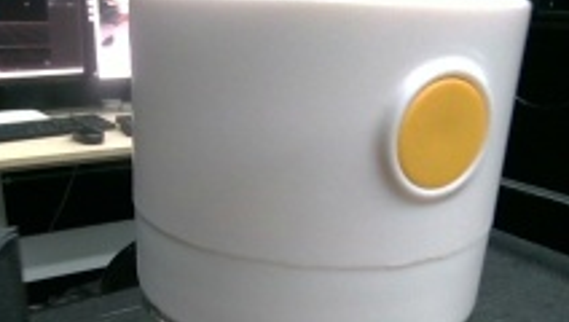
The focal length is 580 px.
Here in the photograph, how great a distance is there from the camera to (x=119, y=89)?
1.863 m

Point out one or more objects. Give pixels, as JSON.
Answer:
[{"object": "spice jar", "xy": [304, 299]}]

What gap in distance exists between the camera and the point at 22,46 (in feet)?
5.412

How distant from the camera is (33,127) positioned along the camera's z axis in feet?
4.911

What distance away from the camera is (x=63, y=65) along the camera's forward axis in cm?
172.5

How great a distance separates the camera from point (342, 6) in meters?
0.071

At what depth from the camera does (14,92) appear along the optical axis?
171.5cm
